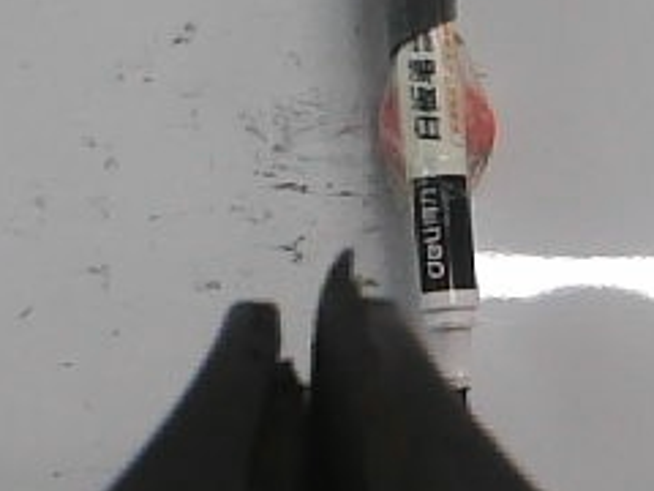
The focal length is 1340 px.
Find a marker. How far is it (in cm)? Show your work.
Location: (437, 118)
Edges: (383, 139), (493, 121)
Size in pixels = sqrt((493 - 383)^2 + (139 - 121)^2) = 111 px
Real size: about 2.9 cm
Distance from the camera = focal length * real size / size in pixels = 1340 * 2.9 / 111 = 35.0 cm
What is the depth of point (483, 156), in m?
0.342
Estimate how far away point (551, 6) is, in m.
0.359
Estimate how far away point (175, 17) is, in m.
0.360
